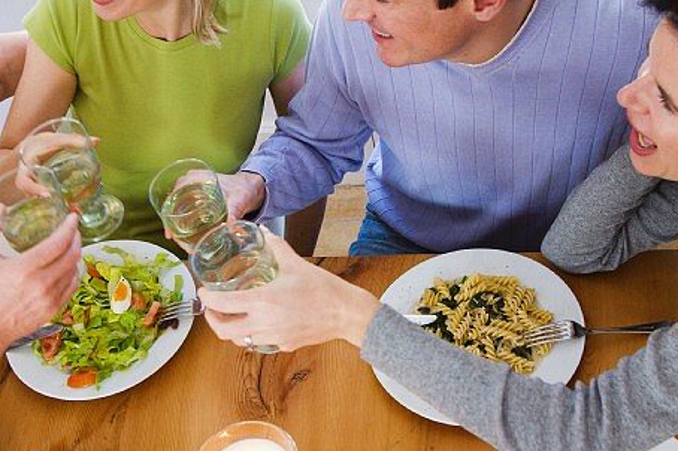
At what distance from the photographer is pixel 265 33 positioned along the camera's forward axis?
1989mm

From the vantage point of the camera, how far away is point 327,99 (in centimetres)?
191

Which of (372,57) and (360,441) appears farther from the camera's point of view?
(372,57)

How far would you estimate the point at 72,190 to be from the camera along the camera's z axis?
1.48 metres

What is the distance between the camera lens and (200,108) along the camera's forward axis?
201cm

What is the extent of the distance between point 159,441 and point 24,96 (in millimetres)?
888

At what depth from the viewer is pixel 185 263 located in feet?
5.51

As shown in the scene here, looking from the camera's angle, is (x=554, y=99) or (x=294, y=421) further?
(x=554, y=99)

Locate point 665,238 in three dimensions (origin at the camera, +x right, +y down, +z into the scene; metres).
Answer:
(0.50, 0.02, 1.50)

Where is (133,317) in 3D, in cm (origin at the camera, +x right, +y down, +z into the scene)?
(-32, 14, 153)

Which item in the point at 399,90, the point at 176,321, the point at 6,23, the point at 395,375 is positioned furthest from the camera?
the point at 6,23

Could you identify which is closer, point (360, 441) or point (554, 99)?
point (360, 441)

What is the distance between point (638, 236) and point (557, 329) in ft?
0.74

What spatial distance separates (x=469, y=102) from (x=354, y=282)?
420 mm

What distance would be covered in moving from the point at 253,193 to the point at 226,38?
34 centimetres

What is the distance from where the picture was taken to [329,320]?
1.24 m

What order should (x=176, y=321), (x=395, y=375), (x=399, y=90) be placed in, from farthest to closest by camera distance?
(x=399, y=90), (x=176, y=321), (x=395, y=375)

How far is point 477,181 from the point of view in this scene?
6.21 ft

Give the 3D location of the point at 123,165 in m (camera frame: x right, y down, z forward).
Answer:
(-0.45, -0.13, 2.10)

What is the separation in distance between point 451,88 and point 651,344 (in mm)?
729

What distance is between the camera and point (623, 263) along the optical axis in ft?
4.97

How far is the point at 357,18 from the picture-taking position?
63.6 inches

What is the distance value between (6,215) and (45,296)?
0.13 m
